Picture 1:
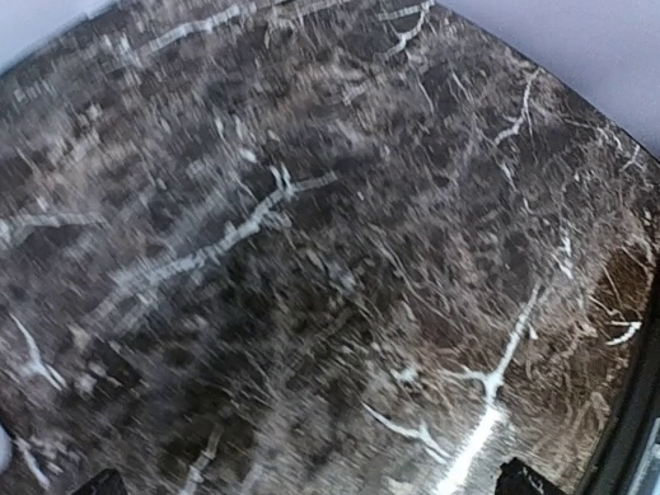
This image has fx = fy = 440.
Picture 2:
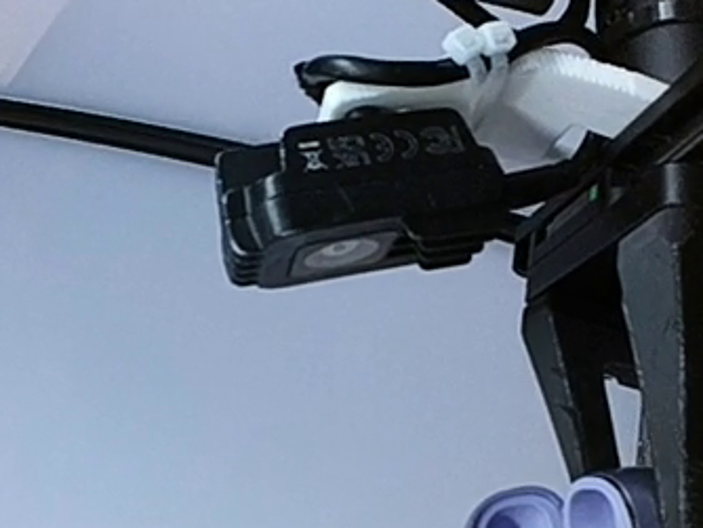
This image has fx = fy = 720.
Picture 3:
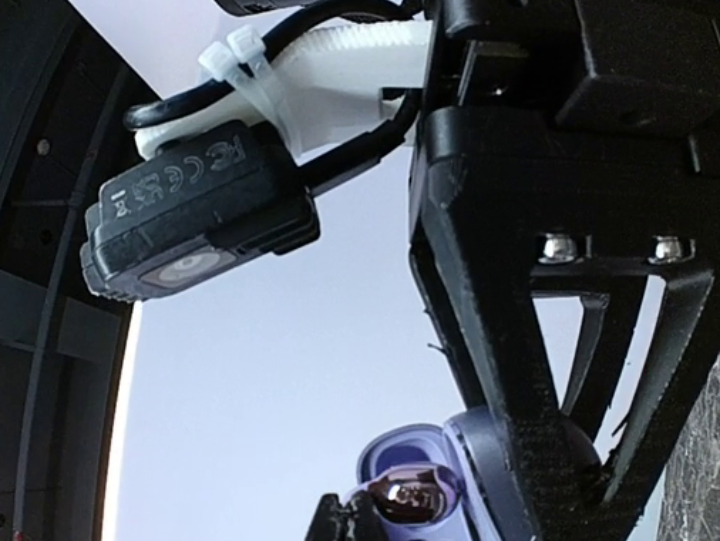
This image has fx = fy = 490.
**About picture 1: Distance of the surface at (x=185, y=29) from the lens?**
17.1 inches

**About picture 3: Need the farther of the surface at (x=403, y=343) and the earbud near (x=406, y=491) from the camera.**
the surface at (x=403, y=343)

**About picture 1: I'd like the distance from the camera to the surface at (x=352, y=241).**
13.2 inches

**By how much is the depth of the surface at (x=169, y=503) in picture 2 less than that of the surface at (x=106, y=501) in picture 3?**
57.0 inches

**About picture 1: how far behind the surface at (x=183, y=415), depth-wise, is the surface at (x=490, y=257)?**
3.6 inches

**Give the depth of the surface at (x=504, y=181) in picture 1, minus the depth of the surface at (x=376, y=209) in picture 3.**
-18.3 inches

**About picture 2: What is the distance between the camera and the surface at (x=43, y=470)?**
28.7 inches

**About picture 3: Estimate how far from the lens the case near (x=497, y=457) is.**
3.4 inches

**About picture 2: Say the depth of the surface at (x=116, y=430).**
30.1 inches

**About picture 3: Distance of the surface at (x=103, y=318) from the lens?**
96.2 inches

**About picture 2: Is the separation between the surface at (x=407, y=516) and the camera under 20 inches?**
no

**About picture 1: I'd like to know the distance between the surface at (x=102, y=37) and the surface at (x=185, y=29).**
3.9 inches

